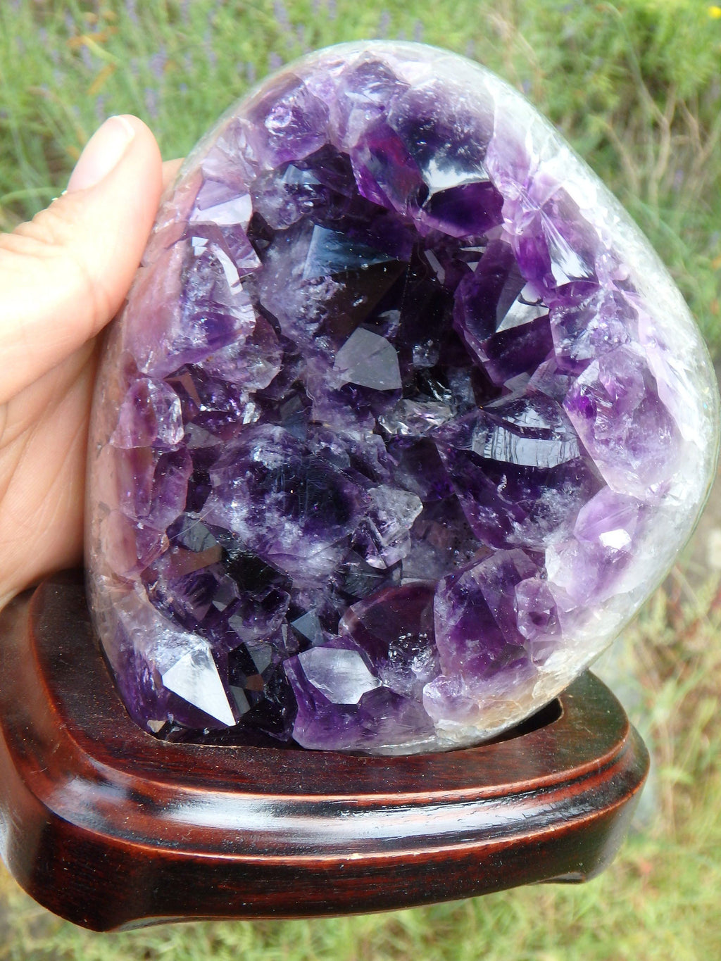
distance from camera to the dark purple crystal near (374, 420) (mm) = 235
the dark purple crystal near (374, 420)_width (mm) = 125
